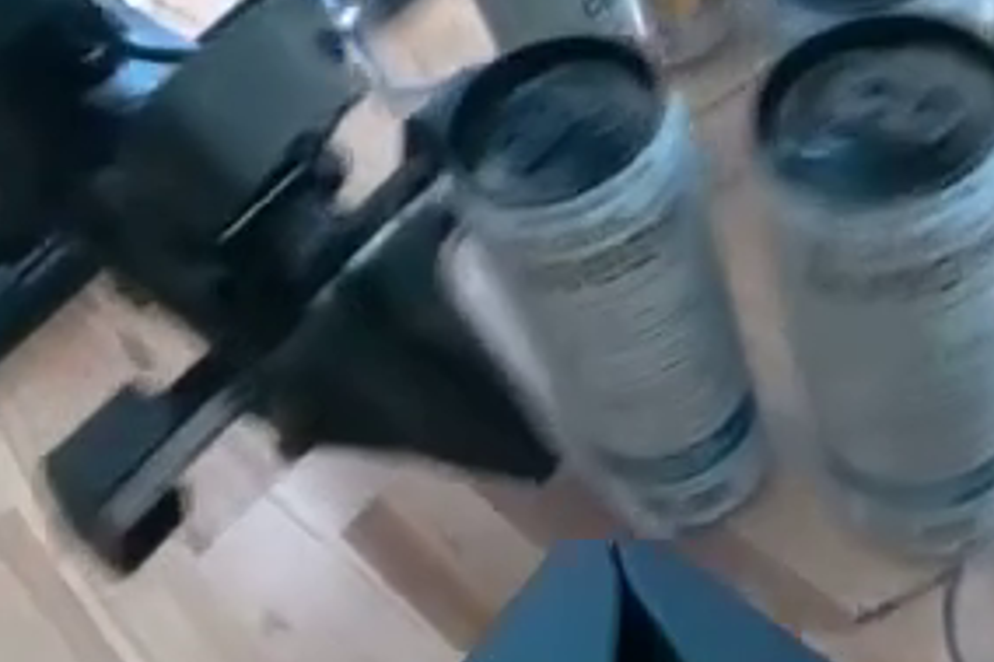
required jaw opening for the soda can at [582, 208] (centimeters): 5.1
depth reading for the soda can at [582, 208] (centimeters): 25.3
